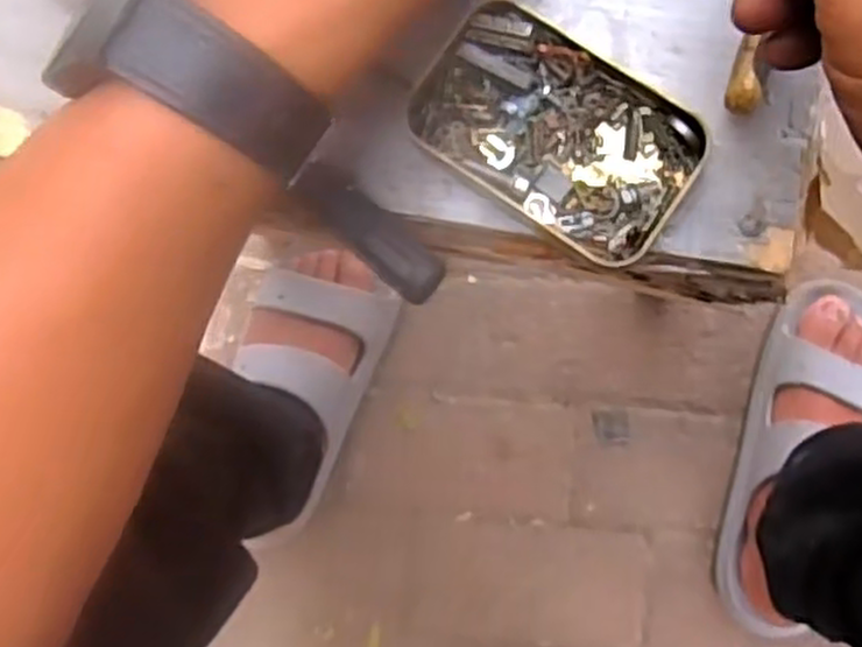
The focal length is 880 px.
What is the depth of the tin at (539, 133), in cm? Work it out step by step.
Endpoints: (437, 56), (673, 213)
Actual span ≈ 9.6 cm
Apparent span = √((673 − 437)² + (213 − 56)²) = 283 px
Distance from the camera = focal length × actual span / apparent span = 880 × 9.6 / 283 = 29.9 cm
